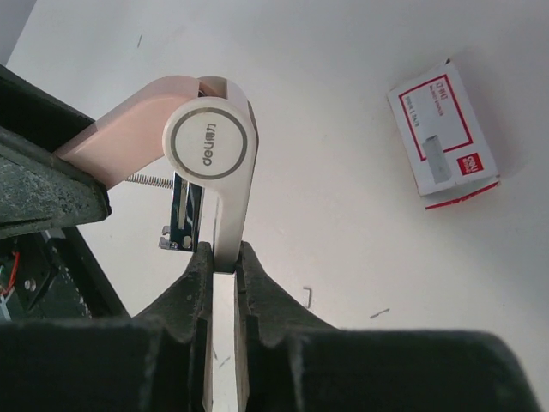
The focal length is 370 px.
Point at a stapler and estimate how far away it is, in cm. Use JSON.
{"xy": [211, 146], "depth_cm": 9.9}
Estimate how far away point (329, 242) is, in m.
0.244
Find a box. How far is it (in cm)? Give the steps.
Position in the image: (444, 133)
Opposite edges: (417, 77), (466, 199)
Apparent size = sqrt((466 - 417)**2 + (199 - 77)**2) = 131 px
Physical size ~ 7.4 cm
Depth = focal length * physical size / apparent size = 370 * 7.4 / 131 = 20.9 cm
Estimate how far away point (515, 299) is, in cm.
18.7
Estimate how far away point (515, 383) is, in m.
0.032
